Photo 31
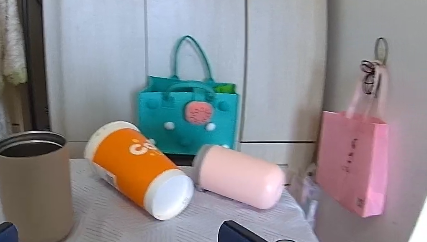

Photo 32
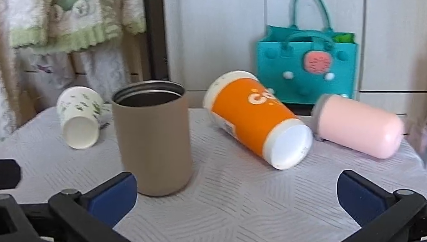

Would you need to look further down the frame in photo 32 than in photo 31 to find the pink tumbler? no
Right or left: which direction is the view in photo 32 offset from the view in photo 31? left
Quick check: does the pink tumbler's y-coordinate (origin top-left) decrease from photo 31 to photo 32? yes
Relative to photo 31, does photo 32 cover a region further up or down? down
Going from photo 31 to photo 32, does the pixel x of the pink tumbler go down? no
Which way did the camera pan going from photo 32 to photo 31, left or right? right
